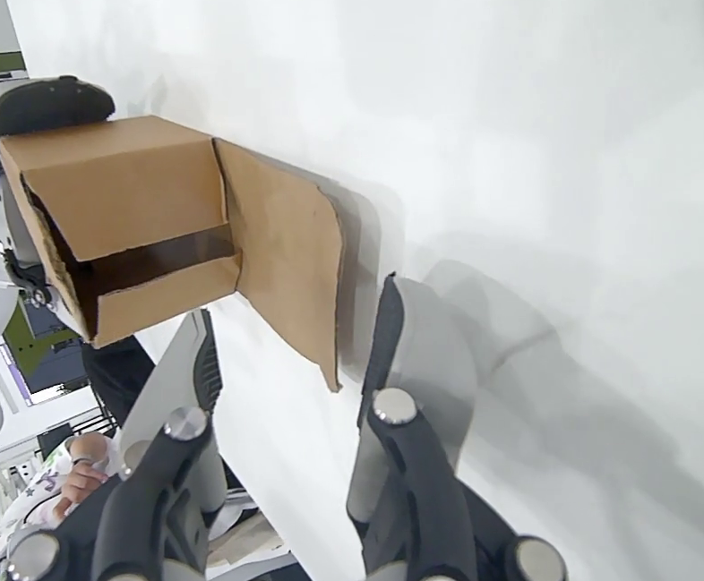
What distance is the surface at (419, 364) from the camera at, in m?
0.090 meters
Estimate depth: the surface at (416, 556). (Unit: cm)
6.3 centimeters
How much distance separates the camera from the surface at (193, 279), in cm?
19.8 centimeters
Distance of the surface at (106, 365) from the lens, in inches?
23.9 inches
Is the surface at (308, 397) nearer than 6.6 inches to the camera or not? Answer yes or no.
No
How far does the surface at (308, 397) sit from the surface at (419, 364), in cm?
13.2 centimeters
